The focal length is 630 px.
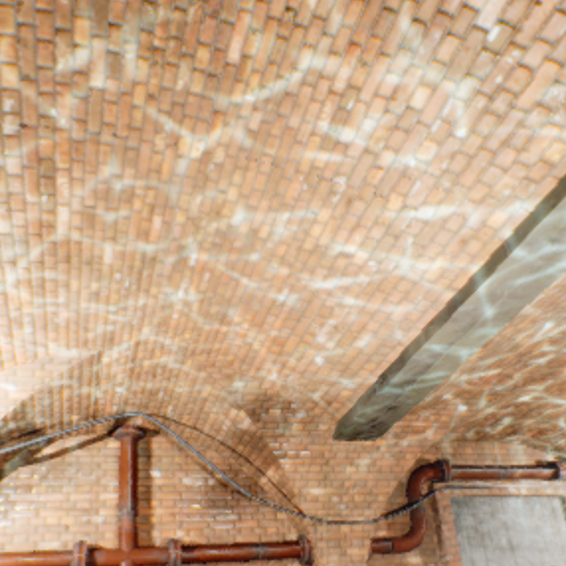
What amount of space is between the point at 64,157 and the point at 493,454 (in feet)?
24.5

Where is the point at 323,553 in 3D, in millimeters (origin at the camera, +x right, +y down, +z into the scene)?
(487, 3252, 7152)

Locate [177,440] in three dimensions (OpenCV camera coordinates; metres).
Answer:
(-1.32, 2.00, 7.83)

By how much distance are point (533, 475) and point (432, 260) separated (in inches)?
224

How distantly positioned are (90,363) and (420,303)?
10.4 feet

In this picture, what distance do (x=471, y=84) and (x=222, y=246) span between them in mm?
2100

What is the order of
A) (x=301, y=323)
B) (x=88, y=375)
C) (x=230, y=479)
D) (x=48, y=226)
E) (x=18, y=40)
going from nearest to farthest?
(x=18, y=40) < (x=48, y=226) < (x=301, y=323) < (x=88, y=375) < (x=230, y=479)

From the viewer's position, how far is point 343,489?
24.2 feet

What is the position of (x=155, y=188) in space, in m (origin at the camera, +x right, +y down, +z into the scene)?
(-0.82, -0.57, 4.42)

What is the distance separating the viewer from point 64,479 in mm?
7170

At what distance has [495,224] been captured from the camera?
449 centimetres

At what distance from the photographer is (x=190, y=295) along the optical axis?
5.44 metres

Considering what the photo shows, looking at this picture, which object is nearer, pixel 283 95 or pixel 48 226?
pixel 283 95

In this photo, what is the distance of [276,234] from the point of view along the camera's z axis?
4832 millimetres

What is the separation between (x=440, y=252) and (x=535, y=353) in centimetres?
268

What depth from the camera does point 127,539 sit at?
6.78 meters

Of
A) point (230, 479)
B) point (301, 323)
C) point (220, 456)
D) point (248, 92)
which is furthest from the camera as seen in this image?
point (220, 456)

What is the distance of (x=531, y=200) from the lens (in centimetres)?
428

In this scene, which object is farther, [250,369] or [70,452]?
[70,452]

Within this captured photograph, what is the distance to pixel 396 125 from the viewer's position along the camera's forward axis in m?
4.00

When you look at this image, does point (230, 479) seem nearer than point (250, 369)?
No

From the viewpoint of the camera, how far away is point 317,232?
478cm

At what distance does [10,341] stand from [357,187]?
3287mm
